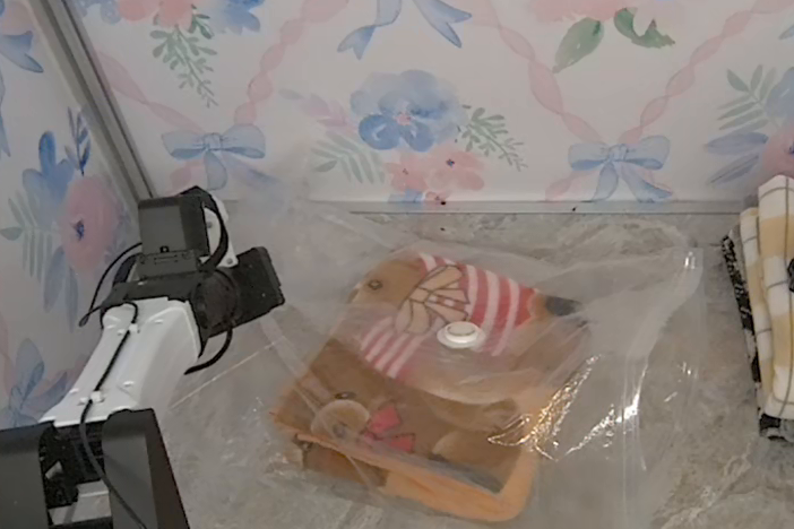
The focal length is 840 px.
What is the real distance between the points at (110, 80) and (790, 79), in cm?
88.8
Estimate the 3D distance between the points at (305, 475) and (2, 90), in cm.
53.7
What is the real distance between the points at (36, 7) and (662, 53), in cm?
75.0
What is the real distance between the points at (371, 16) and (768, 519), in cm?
75.6
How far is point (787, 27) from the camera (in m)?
1.05
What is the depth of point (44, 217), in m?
1.01
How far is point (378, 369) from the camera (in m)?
0.98
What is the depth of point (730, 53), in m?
1.08
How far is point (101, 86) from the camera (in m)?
1.09
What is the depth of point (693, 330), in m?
1.11
